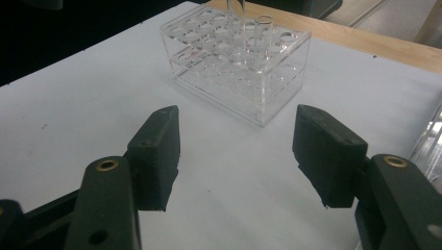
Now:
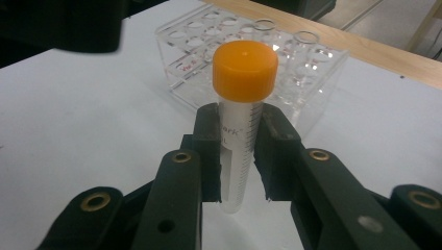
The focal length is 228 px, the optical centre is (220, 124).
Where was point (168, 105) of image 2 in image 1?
[173, 89]
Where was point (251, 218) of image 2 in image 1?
[236, 165]
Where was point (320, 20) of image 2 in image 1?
[328, 18]
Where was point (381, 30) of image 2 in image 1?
[391, 24]
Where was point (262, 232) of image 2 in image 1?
[243, 175]
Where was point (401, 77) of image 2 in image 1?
[374, 57]
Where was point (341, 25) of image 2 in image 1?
[349, 22]
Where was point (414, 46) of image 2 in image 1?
[425, 37]
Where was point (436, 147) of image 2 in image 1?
[395, 110]
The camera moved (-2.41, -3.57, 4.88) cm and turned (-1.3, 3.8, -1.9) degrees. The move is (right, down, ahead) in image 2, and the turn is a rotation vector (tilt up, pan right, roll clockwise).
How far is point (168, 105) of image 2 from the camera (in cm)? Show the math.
In image 1: (173, 89)
Lens distortion: small
Without the rotation = (173, 89) rotated by (1.3, -3.8, 1.9) degrees = (158, 81)
Disparity in y = 81 - 105 = -24 px
Pixels from centre = 81 - 124 = -43 px
Depth = (focal length * move down - pixels from centre * move ahead) / disparity = (228 * (-3.57) - (-43) * 4.88) / (-24) = (-813.96 - (-209.84)) / (-24) = -604.12 / (-24) = 25.2 cm
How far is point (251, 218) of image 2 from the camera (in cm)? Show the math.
In image 1: (236, 165)
Lens distortion: small
Without the rotation = (236, 165) rotated by (1.3, -3.8, 1.9) degrees = (220, 160)
Disparity in y = 160 - 218 = -58 px
Pixels from centre = 160 - 124 = 36 px
Depth = (focal length * move down - pixels from centre * move ahead) / disparity = (228 * (-3.57) - 36 * 4.88) / (-58) = (-813.96 - 175.68) / (-58) = -989.64 / (-58) = 17.1 cm
